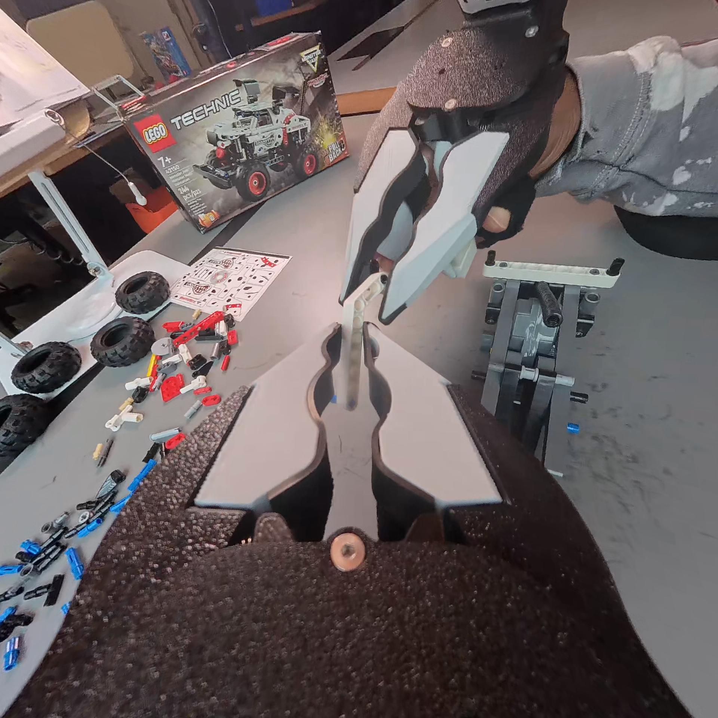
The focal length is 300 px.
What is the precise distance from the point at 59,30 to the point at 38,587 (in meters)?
2.004

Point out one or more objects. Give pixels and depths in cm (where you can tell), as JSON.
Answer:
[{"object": "part-built grey chassis", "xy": [536, 330]}, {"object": "white angled beam", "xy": [351, 365], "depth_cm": 14.8}, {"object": "sticker sheet", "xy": [229, 279], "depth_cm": 36.0}]

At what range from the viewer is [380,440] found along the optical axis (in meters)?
0.078

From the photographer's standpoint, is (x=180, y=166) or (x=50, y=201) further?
(x=180, y=166)

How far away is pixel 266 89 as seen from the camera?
0.379 metres

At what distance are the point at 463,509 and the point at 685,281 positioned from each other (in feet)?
0.954

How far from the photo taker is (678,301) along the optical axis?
218 millimetres

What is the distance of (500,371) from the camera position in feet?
0.538

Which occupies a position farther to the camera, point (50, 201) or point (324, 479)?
point (50, 201)

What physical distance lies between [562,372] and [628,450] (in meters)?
0.065

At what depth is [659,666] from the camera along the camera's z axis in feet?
0.410

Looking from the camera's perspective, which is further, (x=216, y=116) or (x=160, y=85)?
(x=160, y=85)

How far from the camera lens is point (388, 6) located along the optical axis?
2958 mm

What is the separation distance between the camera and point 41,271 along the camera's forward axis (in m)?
2.018

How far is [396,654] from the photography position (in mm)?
41

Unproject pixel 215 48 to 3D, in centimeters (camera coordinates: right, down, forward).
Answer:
(-25.0, -54.1, 52.5)

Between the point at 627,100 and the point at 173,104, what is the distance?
0.429 meters

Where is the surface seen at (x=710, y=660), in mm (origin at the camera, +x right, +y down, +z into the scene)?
(143, 123, 123)
